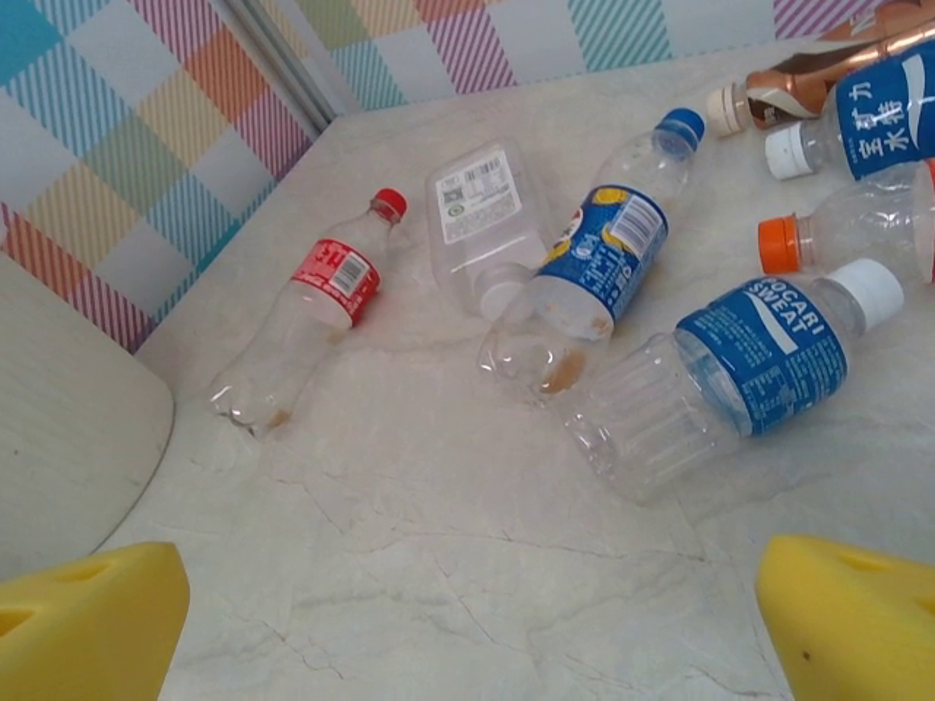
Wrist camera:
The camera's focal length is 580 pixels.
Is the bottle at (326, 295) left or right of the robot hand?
left
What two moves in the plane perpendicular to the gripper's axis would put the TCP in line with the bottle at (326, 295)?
left 11 centimetres; down 9 centimetres
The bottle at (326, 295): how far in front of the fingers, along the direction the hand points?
approx. 36 centimetres
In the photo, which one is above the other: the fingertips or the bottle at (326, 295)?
the bottle at (326, 295)
